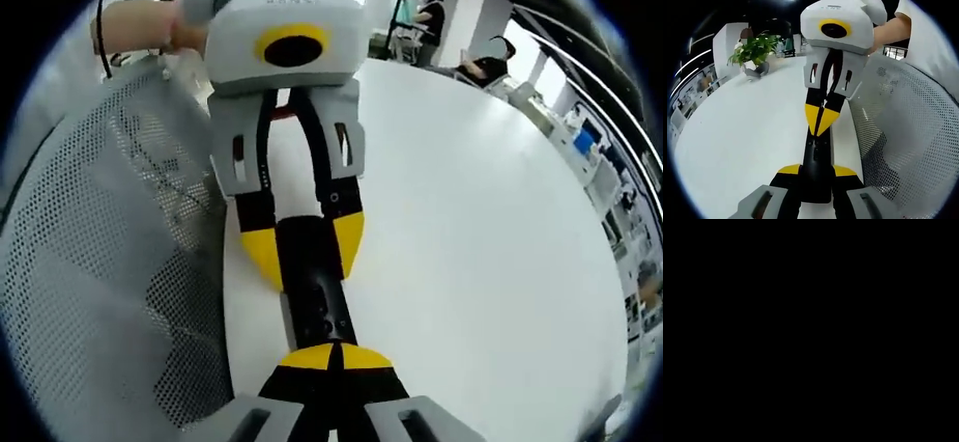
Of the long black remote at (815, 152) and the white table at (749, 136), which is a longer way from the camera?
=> The white table
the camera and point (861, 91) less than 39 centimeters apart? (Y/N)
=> Y
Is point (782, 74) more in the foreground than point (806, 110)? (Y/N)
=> N
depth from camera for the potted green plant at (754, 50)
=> Approximately 38.8 centimeters
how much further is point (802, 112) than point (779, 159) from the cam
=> Approximately 8.5 centimeters
